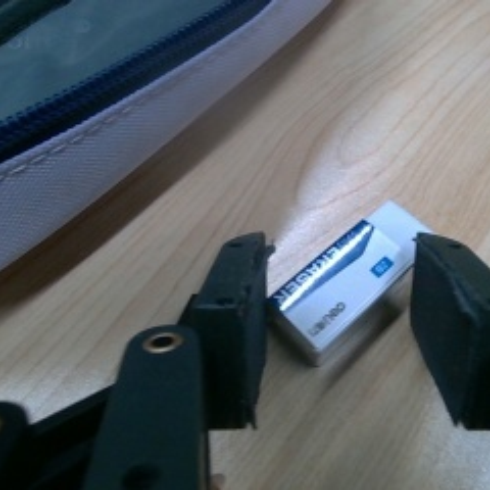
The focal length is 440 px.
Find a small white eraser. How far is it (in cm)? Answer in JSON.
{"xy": [323, 301], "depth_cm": 10.4}
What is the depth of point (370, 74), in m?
0.160
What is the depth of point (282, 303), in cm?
10.3
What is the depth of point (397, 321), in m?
0.111
